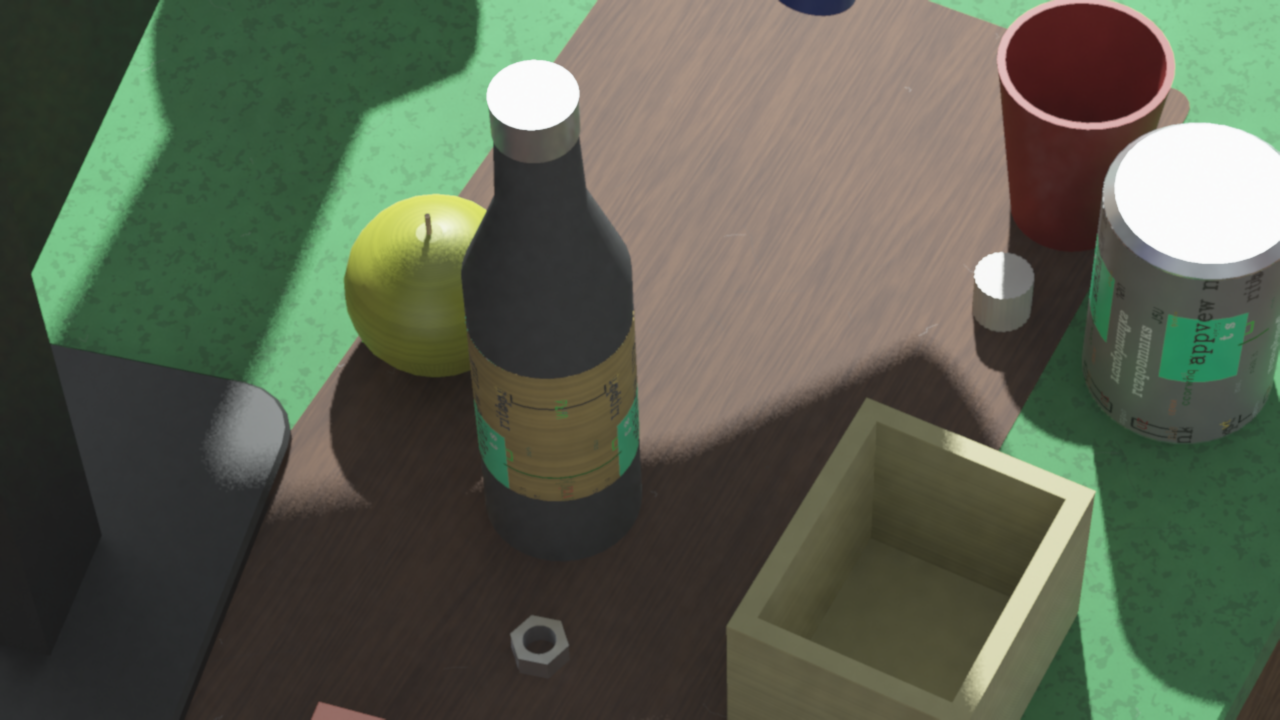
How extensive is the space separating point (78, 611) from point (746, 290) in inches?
11.58

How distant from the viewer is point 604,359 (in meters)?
1.204

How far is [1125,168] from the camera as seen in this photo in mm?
1259

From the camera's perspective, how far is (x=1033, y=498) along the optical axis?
1.219 m

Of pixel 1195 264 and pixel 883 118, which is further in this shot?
pixel 883 118

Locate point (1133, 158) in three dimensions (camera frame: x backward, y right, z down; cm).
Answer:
(-126.1, 18.1, -7.4)

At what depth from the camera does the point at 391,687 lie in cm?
126.1

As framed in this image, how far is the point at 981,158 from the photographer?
1.406 m

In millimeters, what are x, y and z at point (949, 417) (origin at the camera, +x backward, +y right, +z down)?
(-1328, 120, 22)

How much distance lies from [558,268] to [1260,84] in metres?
0.395

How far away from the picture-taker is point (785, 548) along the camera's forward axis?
1.199 m

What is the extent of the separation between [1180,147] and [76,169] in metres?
0.407

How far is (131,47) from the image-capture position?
1300mm

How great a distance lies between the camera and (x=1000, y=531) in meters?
1.245

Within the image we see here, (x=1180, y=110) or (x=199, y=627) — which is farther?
(x=1180, y=110)

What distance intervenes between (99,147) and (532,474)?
285mm

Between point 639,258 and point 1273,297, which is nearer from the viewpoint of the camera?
point 1273,297
